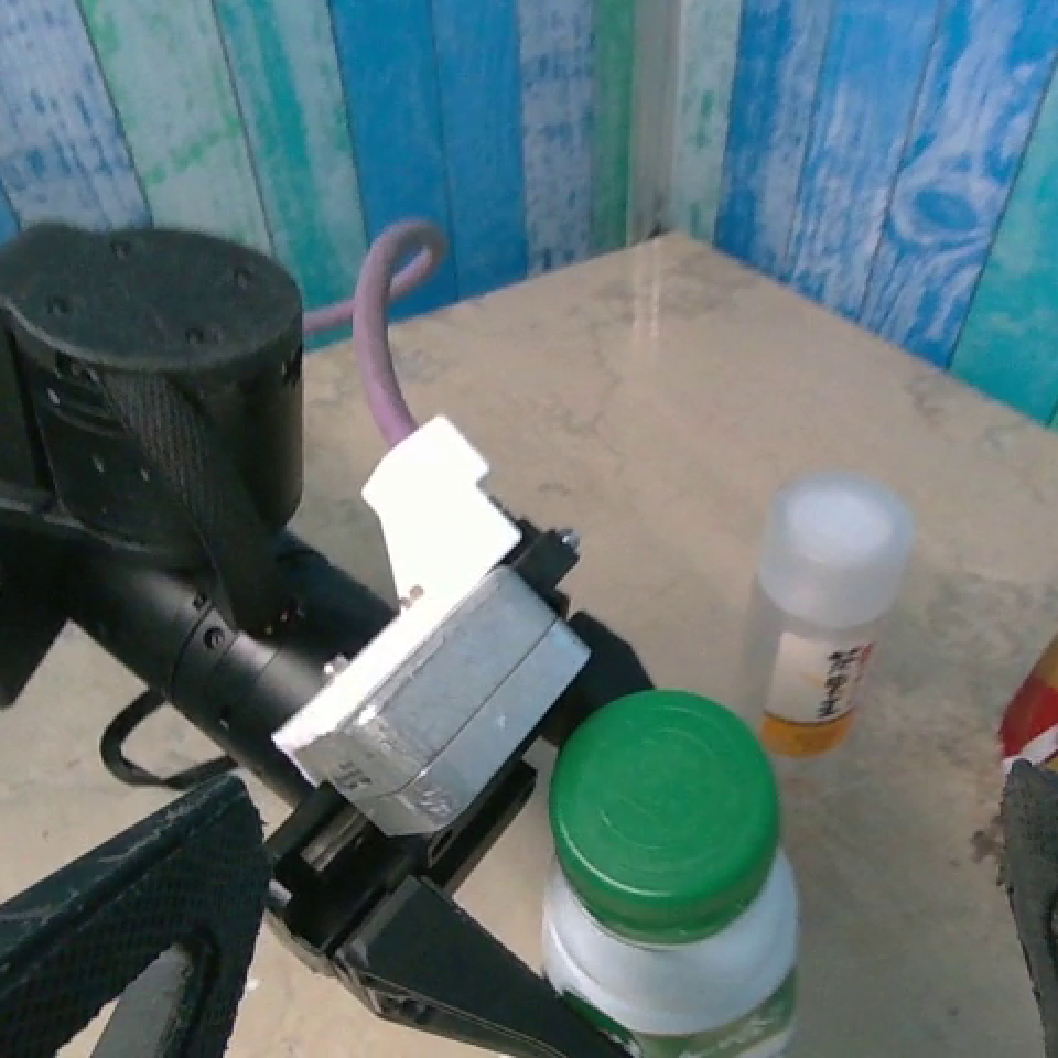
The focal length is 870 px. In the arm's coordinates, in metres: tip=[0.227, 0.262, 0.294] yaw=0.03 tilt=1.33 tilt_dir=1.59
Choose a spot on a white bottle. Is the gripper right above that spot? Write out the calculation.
White bottle: at (673, 981)
Spot straight below the gripper: below the image
Offset right in the image ≈ 0.010 m
Offset up in the image ≈ 0.015 m
Image right, in the arm's axes = (cos(yaw), sin(yaw)) = (cos(0.03), sin(0.03)) = (1.000, 0.030)
Image up, in the arm's axes = (-sin(yaw), cos(yaw)) = (-0.030, 1.000)
Move = offset right × image right + offset up × image up = 0.010 × (1.000, 0.030) + 0.015 × (-0.030, 1.000) = (0.010, 0.015) m
Goal = tip + move = (0.227, 0.262) + (0.010, 0.015) = (0.237, 0.277) m
Length of the move = √(0.010² + 0.015²) = 0.018 m
Lined up (within 0.02 m)? 0.018 < 0.02, so yes
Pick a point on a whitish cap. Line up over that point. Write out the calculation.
Whitish cap: at (838, 530)
Spot straight below the gripper: below the image
Offset right in the image ≈ 0.085 m
Offset up in the image ≈ 0.200 m
Image right, in the arm's axes = (cos(yaw), sin(yaw)) = (cos(0.03), sin(0.03)) = (1.000, 0.030)
Image up, in the arm's axes = (-sin(yaw), cos(yaw)) = (-0.030, 1.000)
Move = offset right × image right + offset up × image up = 0.085 × (1.000, 0.030) + 0.200 × (-0.030, 1.000) = (0.079, 0.203) m
Goal = tip + move = (0.227, 0.262) + (0.079, 0.203) = (0.306, 0.465) m
Length of the move = √(0.079² + 0.203²) = 0.218 m
Already lined up (within 0.02 m)? 0.218 ≥ 0.02, so no
